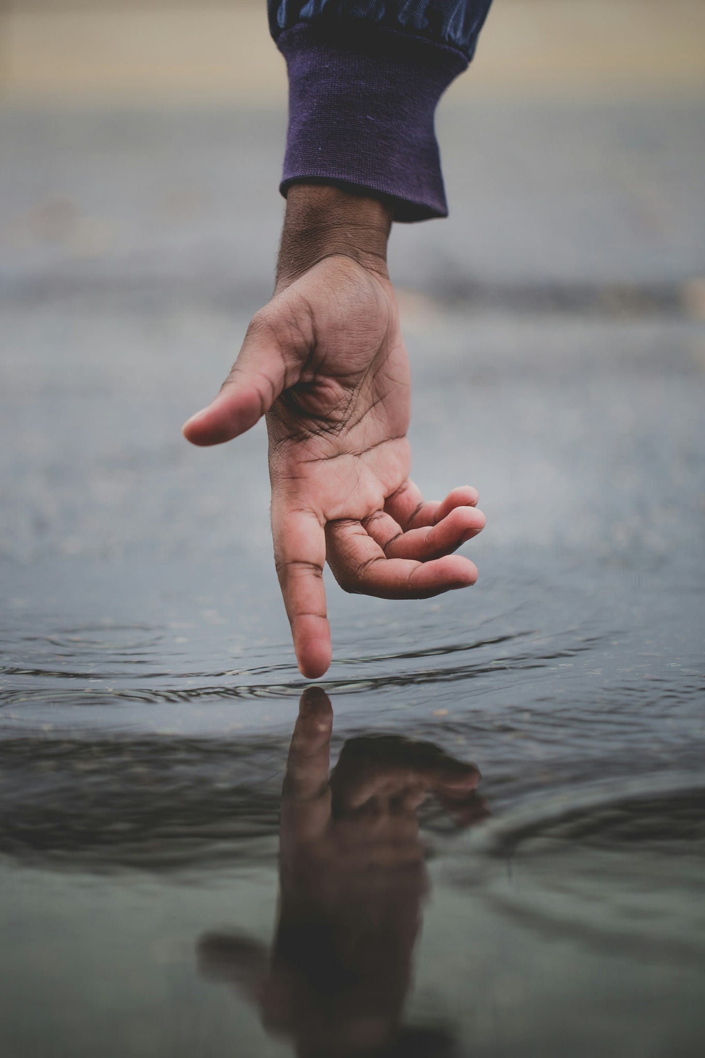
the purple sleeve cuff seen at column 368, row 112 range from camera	57.7 cm.
